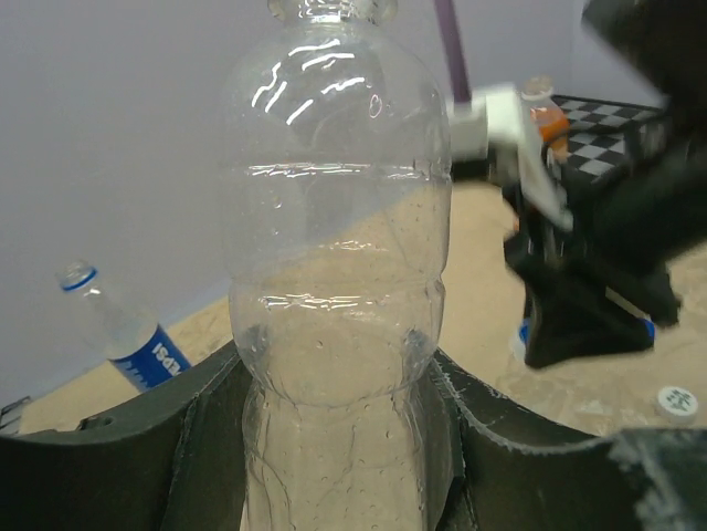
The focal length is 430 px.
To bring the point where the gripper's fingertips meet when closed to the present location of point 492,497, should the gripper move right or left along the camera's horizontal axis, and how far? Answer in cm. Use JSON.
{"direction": "right", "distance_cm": 2.6}

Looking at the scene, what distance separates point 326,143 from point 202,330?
0.597 meters

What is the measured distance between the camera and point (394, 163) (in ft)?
0.321

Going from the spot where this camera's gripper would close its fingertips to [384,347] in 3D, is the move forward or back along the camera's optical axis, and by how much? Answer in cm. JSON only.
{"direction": "back", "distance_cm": 4.8}

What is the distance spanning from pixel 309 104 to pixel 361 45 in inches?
0.76

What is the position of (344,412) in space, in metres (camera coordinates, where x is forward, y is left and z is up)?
(0.103, 0.004, -0.034)

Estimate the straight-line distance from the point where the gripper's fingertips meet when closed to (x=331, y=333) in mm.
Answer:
51

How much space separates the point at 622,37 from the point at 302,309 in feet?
0.533

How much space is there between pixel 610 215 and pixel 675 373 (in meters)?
0.298

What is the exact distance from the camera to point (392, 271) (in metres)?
0.101

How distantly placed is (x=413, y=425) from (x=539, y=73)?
0.915 meters

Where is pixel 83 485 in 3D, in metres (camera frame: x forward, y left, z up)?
(0.049, 0.032, -0.025)

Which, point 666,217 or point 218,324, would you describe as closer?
point 666,217

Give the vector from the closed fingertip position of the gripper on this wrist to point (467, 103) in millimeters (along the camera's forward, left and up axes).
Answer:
(38, -55, 96)

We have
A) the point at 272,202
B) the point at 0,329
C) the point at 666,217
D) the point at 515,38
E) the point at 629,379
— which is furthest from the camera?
the point at 515,38

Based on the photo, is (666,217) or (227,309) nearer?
(666,217)

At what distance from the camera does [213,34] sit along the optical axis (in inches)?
21.56

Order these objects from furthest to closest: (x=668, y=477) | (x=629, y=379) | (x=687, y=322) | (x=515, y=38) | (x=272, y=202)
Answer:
(x=515, y=38) → (x=687, y=322) → (x=629, y=379) → (x=272, y=202) → (x=668, y=477)

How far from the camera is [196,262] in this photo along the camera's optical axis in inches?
26.52

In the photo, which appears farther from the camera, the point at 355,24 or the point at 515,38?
the point at 515,38

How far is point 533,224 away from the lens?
0.676 feet

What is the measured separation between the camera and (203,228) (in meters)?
0.655

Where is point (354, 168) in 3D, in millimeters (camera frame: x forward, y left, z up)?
(95, 1, 22)

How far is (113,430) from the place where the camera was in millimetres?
66

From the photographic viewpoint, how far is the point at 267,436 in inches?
4.24

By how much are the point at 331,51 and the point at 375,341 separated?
0.066 meters

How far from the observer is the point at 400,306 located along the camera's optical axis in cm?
10.2
